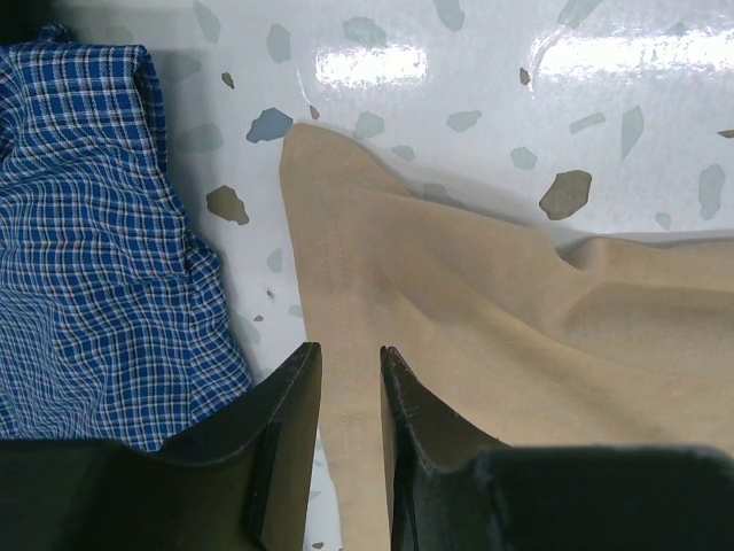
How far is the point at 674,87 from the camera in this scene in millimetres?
134

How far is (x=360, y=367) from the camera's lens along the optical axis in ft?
0.670

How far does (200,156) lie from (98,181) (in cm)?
3.8

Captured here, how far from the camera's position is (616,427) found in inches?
7.43

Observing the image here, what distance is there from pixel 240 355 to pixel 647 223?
0.175m

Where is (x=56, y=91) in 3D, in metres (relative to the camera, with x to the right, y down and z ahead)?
(-0.099, -0.058, 0.137)

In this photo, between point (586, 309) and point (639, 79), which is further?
point (586, 309)

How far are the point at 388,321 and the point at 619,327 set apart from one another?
90 mm

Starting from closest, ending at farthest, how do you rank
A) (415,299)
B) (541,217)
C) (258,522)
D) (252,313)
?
(258,522) < (541,217) < (415,299) < (252,313)

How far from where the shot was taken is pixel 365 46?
0.148 metres

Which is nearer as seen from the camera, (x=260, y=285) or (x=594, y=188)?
(x=594, y=188)

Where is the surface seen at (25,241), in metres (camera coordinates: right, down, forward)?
(-0.140, -0.015, 0.177)

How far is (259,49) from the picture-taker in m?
0.156

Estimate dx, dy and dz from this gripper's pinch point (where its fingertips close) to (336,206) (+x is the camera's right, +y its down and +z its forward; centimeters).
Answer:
(-0.6, -5.3, 2.5)

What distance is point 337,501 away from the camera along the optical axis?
0.806 ft

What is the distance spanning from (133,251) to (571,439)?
0.656ft

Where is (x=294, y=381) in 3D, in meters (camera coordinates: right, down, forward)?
(-0.019, 0.024, 0.105)

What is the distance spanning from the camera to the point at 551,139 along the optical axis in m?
0.148

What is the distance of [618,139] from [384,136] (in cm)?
7.7

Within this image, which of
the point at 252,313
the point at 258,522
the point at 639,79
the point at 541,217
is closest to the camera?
the point at 258,522

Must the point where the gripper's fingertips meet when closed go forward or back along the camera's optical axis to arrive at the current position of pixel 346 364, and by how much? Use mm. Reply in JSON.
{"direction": "forward", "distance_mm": 57}

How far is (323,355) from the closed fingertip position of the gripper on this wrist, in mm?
60

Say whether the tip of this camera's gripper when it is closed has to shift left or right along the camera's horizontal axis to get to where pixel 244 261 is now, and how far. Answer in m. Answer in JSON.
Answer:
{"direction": "left", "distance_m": 0.048}

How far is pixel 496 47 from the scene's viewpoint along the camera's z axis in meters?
0.140

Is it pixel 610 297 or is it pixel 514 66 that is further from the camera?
pixel 610 297

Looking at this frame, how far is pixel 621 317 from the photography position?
0.165 m

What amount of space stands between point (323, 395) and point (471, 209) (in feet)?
0.373
